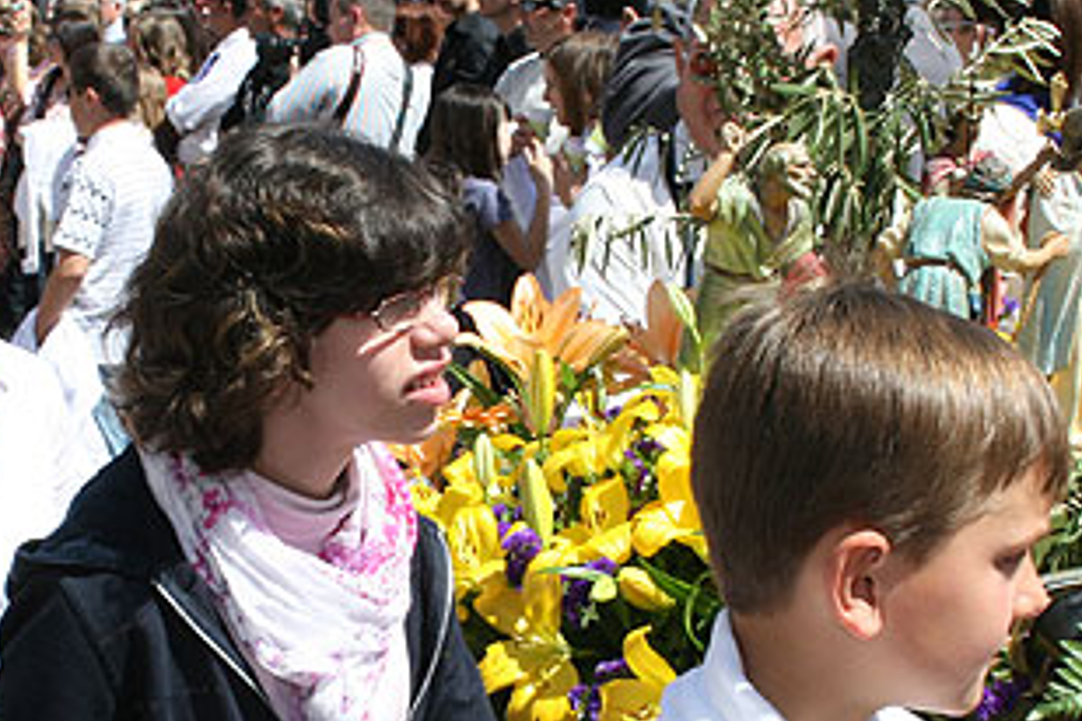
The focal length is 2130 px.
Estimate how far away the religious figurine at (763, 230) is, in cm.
328.5
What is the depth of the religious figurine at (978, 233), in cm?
329.1
